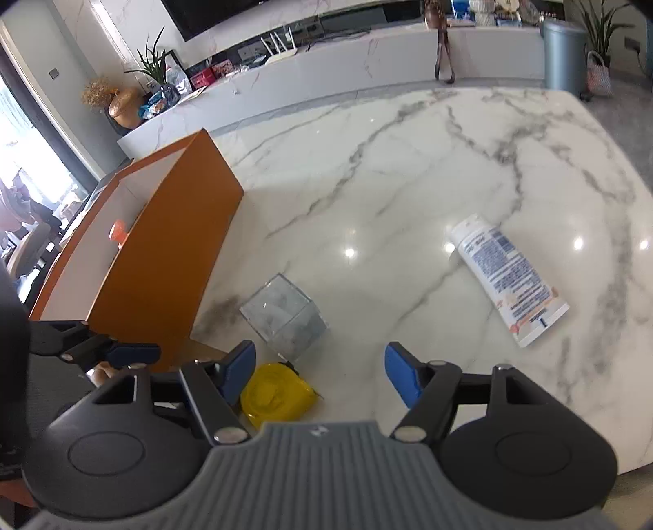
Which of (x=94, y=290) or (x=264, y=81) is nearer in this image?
(x=94, y=290)

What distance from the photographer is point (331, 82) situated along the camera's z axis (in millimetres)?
1476

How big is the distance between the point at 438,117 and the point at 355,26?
1.553 meters

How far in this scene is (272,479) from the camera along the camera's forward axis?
0.042 m

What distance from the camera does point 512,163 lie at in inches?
11.45

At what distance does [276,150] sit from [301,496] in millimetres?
503

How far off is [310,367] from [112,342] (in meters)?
0.155

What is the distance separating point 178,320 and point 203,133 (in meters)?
0.233

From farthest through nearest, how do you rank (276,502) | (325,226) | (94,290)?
(94,290) > (325,226) > (276,502)

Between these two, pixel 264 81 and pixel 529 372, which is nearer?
pixel 529 372

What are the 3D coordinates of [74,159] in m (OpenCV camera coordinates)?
(-2.155, -0.998, 1.857)

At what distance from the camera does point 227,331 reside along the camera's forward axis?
288 mm

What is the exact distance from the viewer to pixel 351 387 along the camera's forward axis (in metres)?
0.217

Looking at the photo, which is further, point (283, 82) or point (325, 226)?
point (283, 82)

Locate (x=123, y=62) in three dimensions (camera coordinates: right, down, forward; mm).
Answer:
(-1538, -1637, 1559)

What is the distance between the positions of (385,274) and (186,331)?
8.37 inches

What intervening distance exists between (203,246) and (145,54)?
2.242m

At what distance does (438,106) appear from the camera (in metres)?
0.410

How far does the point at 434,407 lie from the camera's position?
0.066m

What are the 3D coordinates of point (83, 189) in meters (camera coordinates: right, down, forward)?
(-2.154, -0.765, 2.063)

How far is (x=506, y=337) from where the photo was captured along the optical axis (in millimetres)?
195

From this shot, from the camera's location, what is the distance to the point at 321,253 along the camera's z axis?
12.03 inches

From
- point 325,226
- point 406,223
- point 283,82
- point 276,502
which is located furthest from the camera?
point 283,82
